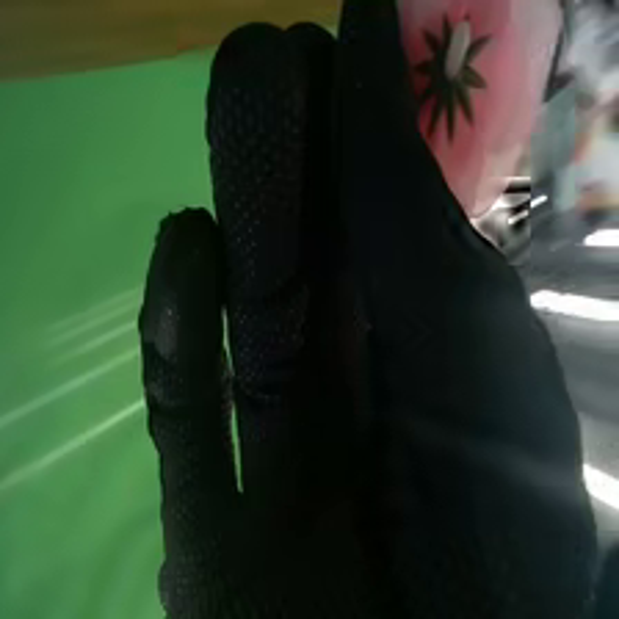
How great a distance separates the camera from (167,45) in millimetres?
337

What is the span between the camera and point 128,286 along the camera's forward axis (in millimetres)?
377

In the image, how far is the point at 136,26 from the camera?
30.5cm

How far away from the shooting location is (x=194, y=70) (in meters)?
0.376

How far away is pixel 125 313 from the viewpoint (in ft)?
1.246

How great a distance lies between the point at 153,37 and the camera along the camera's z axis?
320 mm

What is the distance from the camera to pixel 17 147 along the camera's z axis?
0.302 meters

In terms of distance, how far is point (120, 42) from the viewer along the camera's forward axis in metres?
0.310
